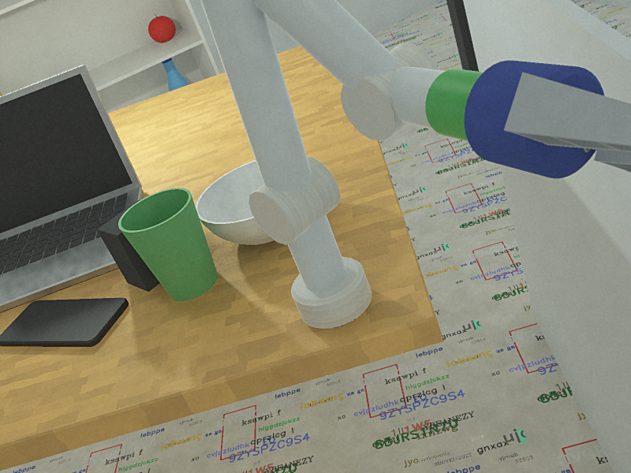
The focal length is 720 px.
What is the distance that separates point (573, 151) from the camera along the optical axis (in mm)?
413

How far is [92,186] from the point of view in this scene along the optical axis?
104.5 cm

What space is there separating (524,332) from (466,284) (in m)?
0.264

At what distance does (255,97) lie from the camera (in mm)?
540

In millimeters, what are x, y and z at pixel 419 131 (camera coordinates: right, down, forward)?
(415, -421, 2896)

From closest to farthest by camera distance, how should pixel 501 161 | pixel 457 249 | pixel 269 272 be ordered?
pixel 501 161
pixel 269 272
pixel 457 249

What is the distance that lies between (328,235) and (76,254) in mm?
442

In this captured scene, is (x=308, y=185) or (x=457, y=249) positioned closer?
(x=308, y=185)

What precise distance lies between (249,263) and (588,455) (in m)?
0.977

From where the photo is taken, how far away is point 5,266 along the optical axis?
970 millimetres

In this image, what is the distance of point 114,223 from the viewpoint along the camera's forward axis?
0.806 m

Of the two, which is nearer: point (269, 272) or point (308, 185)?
point (308, 185)

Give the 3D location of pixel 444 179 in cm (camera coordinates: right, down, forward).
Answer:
(44.8, -19.9, 251.7)

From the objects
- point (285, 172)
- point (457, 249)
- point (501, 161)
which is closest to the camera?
point (501, 161)

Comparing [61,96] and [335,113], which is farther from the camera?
[335,113]

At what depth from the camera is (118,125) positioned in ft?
4.504

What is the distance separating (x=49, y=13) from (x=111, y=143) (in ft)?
3.840

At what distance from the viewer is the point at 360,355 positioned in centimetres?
63.8

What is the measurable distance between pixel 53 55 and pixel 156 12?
0.318 m

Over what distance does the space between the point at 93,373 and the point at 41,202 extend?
1.360 feet

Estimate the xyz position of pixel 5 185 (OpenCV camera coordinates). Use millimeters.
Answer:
(-443, -73, 1033)

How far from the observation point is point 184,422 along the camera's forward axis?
1911mm

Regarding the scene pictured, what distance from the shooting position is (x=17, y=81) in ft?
6.656
